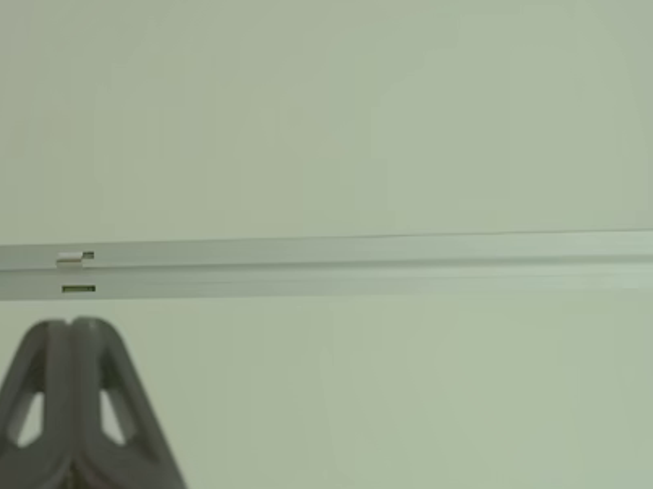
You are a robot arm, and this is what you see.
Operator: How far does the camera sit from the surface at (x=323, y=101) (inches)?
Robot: 29.0 in
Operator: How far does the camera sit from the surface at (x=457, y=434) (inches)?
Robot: 37.7 in
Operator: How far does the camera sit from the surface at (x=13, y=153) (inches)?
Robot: 26.9 in
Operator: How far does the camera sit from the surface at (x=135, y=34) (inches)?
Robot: 26.1 in
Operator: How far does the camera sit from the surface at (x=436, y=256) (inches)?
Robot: 32.8 in
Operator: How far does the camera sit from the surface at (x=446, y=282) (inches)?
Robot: 33.3 in
